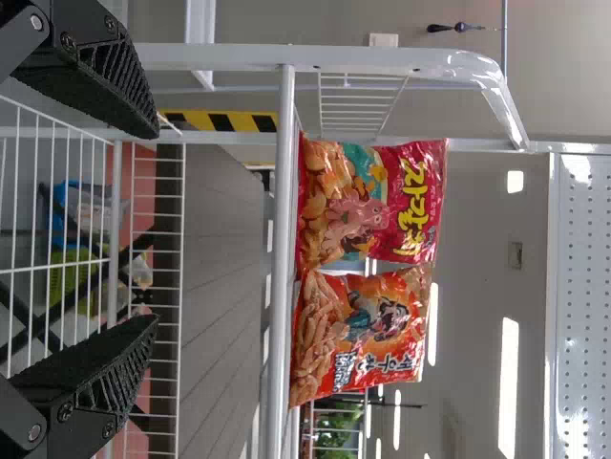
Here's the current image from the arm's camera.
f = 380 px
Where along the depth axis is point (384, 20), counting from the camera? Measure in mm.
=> About 1533mm.
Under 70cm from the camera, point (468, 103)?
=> No.
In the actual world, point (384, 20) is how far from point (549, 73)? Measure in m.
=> About 0.693m.
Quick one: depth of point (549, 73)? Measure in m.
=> About 1.483m.
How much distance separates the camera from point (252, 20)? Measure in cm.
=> About 157.3cm.
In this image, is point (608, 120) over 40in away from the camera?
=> Yes.
